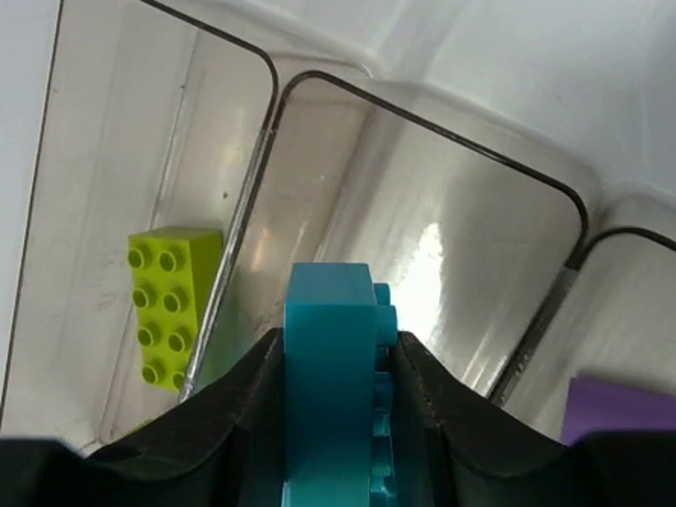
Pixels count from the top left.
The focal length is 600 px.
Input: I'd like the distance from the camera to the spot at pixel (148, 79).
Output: About 9.4 inches.
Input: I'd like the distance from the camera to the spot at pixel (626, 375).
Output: About 7.1 inches.
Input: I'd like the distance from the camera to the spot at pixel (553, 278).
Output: About 7.3 inches.
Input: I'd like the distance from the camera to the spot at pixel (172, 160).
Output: About 9.6 inches.
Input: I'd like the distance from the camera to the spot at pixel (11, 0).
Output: About 10.7 inches.
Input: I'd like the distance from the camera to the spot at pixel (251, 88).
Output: About 8.7 inches.
